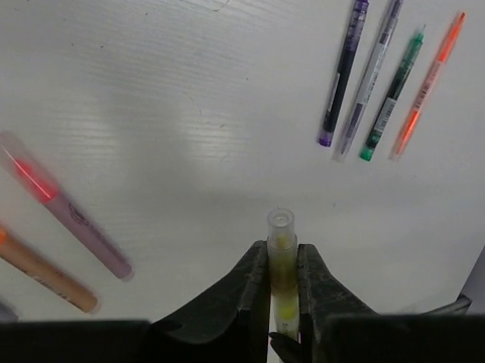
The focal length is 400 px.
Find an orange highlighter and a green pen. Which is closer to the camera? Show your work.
Orange highlighter: pixel (30, 260), depth: about 22.4 cm
Green pen: pixel (393, 94), depth: about 34.0 cm
Comparison: 22.4 < 34.0
Closer: orange highlighter
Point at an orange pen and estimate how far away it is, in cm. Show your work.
Pixel: (429, 84)
Edges: (394, 158), (463, 12)
Size in the image = sqrt((463 - 394)^2 + (158 - 12)^2) = 161 px
Actual size: about 14.3 cm
Depth = focal length * actual size / size in the image = 400 * 14.3 / 161 = 35.5 cm
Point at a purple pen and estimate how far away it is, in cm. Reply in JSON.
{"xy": [343, 69], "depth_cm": 29.2}
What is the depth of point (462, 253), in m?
0.619
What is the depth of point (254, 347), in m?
0.076
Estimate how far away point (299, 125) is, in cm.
30.1
